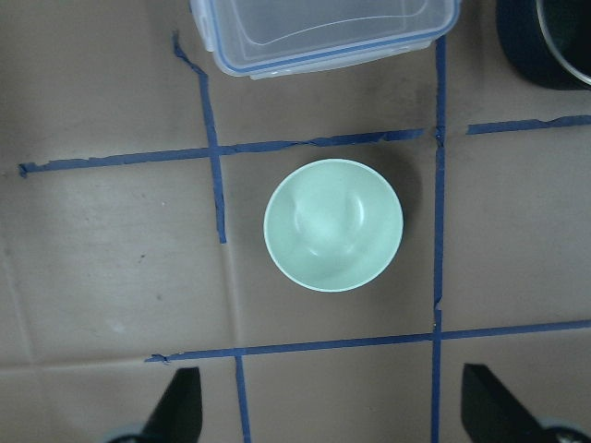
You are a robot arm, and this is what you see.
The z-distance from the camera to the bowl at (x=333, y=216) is 17.2 inches.
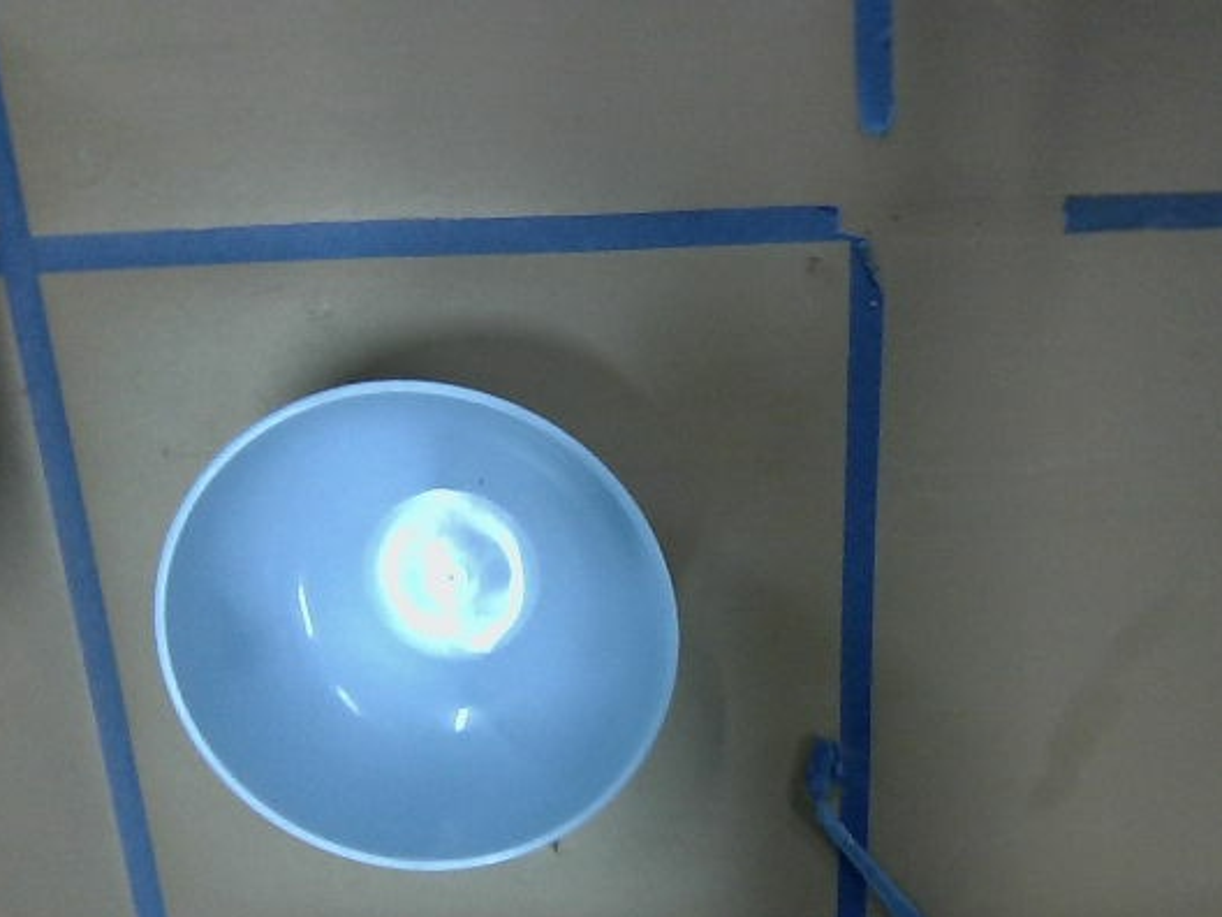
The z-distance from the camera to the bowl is 13.0 inches.
